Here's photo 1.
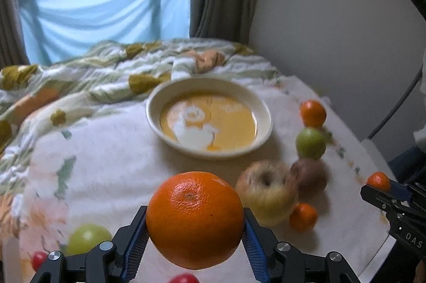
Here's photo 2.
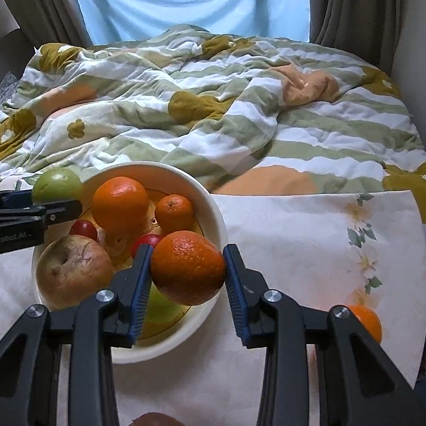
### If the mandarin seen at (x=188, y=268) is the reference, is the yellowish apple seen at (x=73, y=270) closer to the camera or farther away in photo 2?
Farther

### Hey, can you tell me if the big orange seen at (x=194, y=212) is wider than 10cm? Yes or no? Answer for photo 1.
No

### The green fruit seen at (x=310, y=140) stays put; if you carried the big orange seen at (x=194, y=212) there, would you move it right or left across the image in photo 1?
Right

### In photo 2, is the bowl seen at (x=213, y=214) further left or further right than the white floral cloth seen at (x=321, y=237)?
Left

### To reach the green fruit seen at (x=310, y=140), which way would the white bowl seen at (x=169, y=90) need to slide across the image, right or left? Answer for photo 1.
Right

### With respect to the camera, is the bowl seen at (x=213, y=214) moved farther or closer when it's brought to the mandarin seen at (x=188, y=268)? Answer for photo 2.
Closer

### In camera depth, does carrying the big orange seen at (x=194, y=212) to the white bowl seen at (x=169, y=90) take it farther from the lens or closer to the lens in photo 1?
Farther

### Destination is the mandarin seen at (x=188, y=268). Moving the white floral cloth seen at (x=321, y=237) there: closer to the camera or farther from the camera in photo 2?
Closer

